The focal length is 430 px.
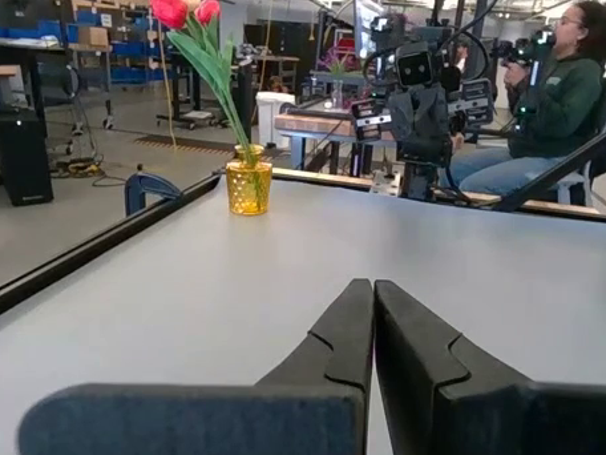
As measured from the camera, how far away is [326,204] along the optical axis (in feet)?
2.391

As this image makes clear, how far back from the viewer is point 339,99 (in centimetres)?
210.7

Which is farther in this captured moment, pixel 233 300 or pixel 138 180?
pixel 138 180

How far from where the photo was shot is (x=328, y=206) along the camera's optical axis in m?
0.722

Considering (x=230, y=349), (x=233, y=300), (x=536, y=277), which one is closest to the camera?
(x=230, y=349)

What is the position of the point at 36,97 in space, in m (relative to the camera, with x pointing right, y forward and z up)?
(-2.202, 3.723, 1.076)

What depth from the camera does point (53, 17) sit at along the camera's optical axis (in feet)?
12.934

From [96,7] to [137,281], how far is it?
214.03 inches

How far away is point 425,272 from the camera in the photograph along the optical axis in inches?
20.42

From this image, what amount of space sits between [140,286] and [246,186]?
9.74 inches

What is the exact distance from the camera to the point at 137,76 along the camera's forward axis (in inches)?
218.07

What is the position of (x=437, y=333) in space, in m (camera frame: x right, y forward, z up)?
(0.024, 0.073, -0.018)

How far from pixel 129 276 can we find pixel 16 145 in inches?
122.43

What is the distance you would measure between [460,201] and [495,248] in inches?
6.76

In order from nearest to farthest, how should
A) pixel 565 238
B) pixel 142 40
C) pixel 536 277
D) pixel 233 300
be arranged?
pixel 233 300
pixel 536 277
pixel 565 238
pixel 142 40

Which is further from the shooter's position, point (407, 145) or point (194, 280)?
point (407, 145)

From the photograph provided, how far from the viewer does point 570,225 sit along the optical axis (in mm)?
686

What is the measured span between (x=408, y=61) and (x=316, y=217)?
26.2 cm

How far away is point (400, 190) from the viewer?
2.561 feet

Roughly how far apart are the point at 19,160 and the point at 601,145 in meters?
3.403

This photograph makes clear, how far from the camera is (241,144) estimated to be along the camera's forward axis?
66.2cm

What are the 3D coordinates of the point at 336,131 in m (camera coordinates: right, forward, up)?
(0.139, 1.724, 0.386)

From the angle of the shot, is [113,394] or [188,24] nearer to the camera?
[113,394]
